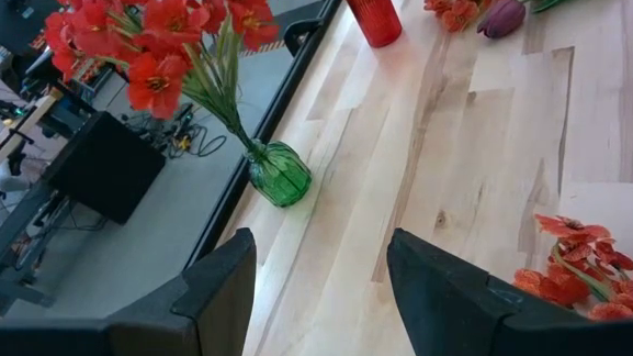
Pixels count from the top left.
**How far to the left or right of where the gripper is pointing is the bloom at (502, 20), in cm? No need to be exact. Answer in JSON. Count right as positive.**
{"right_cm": 22}

**To get my fingers lined up with the red flower at (157, 75), which way and how far do I move sideways, in cm? No need to be exact. Answer in JSON. Count right as positive.**
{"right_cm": -8}

**how far left-right is the orange flower at (459, 15) relative to the hand
In cm, please. No need to be exact. Answer in JSON. Count right as positive.**
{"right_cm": 19}

**Forward distance along the gripper's axis, fingertips to the bloom at (502, 20), in cm? No need to be exact. Answer in JSON.**
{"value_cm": 32}

**Forward distance along the gripper's axis, fingertips to the green vase at (281, 177), in cm? No need to be exact. Answer in JSON.**
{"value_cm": 29}

**For alignment with the green vase at (281, 177), what lateral step should the arm take, in cm? No need to be exact. Answer in JSON. Count right as positive.**
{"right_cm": -2}

**Depth to the orange flower at (459, 15), please. In cm, please. No need to be exact. Answer in JSON.**
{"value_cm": 43}

